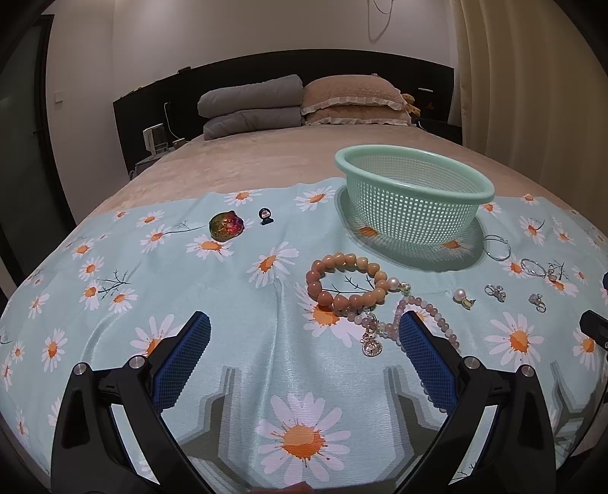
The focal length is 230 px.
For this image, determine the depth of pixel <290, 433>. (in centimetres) Pixel <290, 433> is at a depth of 10 cm.
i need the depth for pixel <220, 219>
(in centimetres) Looking through the camera, pixel <220, 219> is about 29 cm away.
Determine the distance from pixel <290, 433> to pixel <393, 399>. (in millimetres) A straight line from pixel <290, 433> to pixel <393, 399> would be 65 mm long.
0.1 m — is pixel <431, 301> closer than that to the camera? no
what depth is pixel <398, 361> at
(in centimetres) The estimated depth of pixel <398, 361> from the camera is 14 cm.
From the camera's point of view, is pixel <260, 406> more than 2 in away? yes
